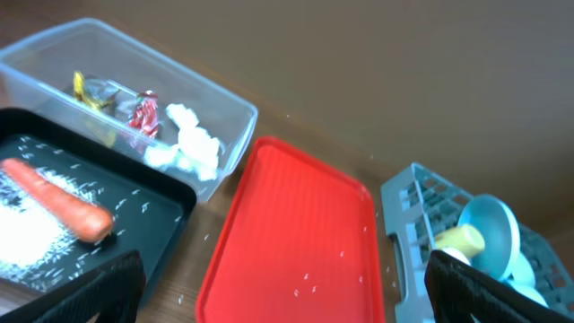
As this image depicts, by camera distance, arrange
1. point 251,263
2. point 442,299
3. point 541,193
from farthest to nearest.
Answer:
point 541,193
point 251,263
point 442,299

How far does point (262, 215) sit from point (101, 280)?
429 mm

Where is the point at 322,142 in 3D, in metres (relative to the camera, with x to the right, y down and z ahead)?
(0.089, -0.051, 0.742)

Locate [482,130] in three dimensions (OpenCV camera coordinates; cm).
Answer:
(49.1, -8.0, 72.3)

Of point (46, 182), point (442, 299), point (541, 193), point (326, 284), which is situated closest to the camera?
point (442, 299)

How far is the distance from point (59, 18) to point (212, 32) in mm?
297

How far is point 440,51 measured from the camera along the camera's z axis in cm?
61.8

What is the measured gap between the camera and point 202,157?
486 mm

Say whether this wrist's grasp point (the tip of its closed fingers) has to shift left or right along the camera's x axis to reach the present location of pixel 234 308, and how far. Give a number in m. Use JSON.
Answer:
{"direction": "left", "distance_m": 0.068}

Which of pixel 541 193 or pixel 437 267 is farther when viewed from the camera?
pixel 541 193

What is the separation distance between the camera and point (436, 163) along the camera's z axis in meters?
0.81

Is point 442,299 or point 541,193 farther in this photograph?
point 541,193

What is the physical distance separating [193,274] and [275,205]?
0.19 m

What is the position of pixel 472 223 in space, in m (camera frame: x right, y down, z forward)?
(0.416, 0.138, 0.649)

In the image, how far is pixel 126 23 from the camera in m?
0.67

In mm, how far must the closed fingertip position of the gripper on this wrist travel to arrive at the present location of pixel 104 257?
341

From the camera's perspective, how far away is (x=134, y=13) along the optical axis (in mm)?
657

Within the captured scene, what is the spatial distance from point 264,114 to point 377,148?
0.33 metres

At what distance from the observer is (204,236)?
427 mm

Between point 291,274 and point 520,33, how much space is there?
25.35 inches

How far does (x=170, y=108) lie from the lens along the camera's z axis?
1.711 feet

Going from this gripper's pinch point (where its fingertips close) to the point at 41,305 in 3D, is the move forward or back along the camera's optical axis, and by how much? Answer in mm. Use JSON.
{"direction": "back", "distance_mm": 35}

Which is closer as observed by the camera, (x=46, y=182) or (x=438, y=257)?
(x=438, y=257)

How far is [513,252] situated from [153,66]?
70.7cm

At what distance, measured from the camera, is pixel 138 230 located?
38.4cm

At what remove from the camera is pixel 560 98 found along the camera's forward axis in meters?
0.65

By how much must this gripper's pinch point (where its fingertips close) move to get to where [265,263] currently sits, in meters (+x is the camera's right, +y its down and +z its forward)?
(-0.033, 0.120, 0.348)
